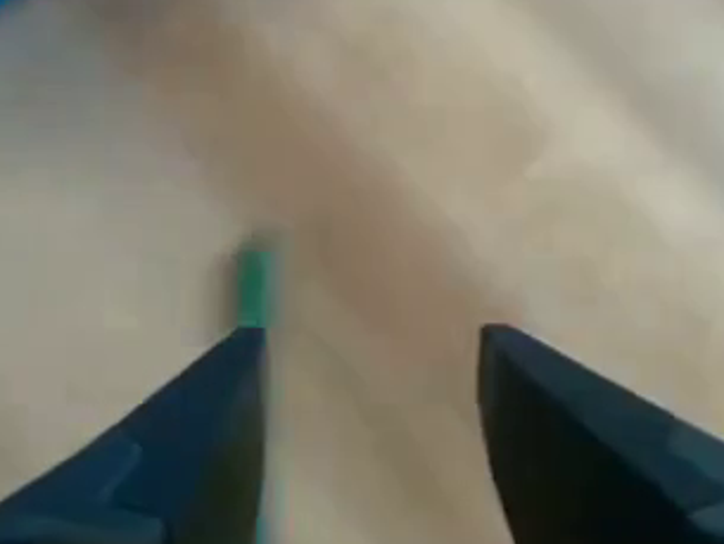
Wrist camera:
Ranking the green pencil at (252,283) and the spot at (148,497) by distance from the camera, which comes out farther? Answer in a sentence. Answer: Of the two, the green pencil at (252,283) and the spot at (148,497), the farther is the green pencil at (252,283).
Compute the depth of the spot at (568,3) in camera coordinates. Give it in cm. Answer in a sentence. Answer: The distance between the lens and the spot at (568,3) is 21.0 centimeters.
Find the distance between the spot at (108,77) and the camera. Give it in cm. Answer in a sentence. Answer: Seen from the camera, the spot at (108,77) lies at a depth of 19.4 centimeters.
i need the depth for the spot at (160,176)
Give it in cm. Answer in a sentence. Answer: Along the camera's viewing axis, the spot at (160,176) is 19.1 centimeters out.
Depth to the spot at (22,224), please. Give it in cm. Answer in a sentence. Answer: The z-distance from the camera to the spot at (22,224) is 18.6 centimeters.
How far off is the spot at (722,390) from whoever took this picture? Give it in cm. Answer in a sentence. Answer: The spot at (722,390) appears at a camera distance of 19.5 centimeters.
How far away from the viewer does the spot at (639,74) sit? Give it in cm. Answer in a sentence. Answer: Measured from the camera, the spot at (639,74) is 20.8 centimeters away.
